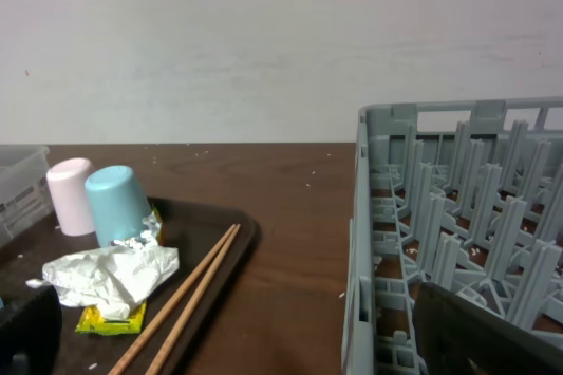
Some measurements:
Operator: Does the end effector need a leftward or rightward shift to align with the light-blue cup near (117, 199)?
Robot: left
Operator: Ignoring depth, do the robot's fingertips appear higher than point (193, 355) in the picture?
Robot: yes
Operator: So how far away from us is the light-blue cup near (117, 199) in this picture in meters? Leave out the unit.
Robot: 0.377
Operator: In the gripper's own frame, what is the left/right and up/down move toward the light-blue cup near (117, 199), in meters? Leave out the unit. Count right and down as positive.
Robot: [-0.136, 0.096]
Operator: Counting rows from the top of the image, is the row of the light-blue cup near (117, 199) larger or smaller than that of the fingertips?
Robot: smaller
